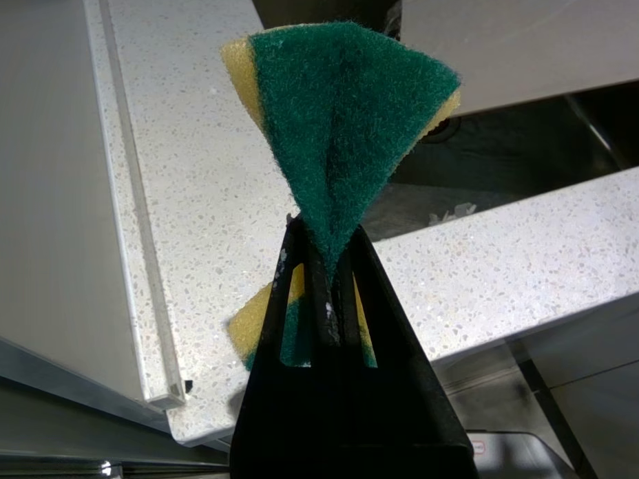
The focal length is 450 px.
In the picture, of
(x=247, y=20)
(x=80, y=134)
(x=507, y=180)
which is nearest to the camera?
(x=80, y=134)

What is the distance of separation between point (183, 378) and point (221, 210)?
0.139 metres

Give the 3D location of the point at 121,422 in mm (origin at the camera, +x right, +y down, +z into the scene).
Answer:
(-127, 117, 272)

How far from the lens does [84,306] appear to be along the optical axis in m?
0.231

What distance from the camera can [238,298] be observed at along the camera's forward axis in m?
0.329

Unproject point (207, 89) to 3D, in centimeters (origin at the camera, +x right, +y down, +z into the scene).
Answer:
(-11.3, -15.0, 44.2)

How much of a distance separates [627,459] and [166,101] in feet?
3.240

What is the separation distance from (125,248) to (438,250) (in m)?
0.242

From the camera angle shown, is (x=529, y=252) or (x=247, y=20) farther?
(x=247, y=20)

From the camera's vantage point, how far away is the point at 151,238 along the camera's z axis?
35.3 cm

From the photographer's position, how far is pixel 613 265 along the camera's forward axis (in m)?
0.359

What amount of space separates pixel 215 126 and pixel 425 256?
226 mm

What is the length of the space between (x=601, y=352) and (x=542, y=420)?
288mm

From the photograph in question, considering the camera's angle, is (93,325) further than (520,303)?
No

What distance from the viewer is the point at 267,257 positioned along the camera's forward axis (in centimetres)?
35.0

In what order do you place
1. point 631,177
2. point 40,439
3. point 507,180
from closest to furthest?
1. point 40,439
2. point 631,177
3. point 507,180

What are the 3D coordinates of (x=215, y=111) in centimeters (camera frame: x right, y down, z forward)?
(-10.1, -12.5, 42.8)

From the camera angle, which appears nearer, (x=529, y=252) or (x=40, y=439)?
(x=40, y=439)

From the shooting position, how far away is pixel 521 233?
37.0 centimetres

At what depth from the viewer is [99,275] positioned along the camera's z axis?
268 mm

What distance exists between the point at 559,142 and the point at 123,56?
645mm

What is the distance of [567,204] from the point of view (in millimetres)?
385

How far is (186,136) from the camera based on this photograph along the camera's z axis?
410 millimetres
